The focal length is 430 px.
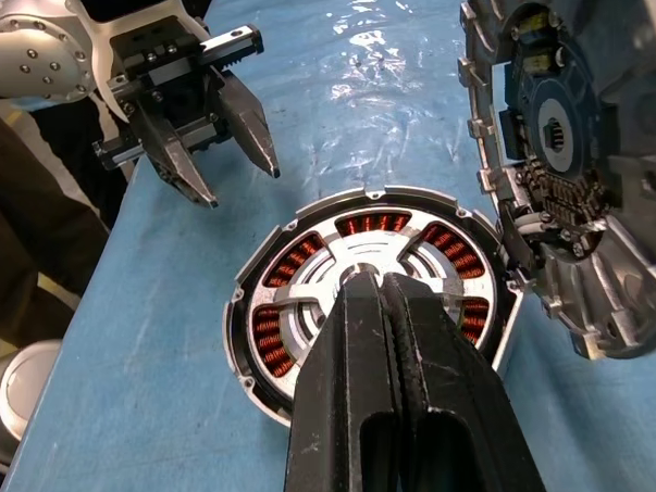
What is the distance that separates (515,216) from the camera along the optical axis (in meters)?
0.12

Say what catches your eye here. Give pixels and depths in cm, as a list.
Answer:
- lid [569, 180]: 9.4 cm

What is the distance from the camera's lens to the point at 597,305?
85 millimetres

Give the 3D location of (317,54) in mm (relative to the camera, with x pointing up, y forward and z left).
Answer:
(154, 343, 8)

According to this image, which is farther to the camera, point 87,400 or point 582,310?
point 87,400

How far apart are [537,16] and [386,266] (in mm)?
79

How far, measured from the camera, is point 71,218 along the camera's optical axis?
932 mm

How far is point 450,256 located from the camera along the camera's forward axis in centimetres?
14.3

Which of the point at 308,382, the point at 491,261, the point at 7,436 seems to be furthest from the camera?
the point at 7,436

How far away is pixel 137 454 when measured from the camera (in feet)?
0.52

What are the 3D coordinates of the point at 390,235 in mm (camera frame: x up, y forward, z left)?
(4, 150, -22)

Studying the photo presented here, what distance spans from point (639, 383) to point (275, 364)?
11.3 cm

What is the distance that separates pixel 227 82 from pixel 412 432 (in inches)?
7.44

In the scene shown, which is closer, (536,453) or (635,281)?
(635,281)

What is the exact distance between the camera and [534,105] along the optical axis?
101 millimetres

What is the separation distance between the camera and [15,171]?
0.81m

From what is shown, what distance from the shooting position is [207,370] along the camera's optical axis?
0.17 metres

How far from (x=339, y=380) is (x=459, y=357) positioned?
0.064 ft
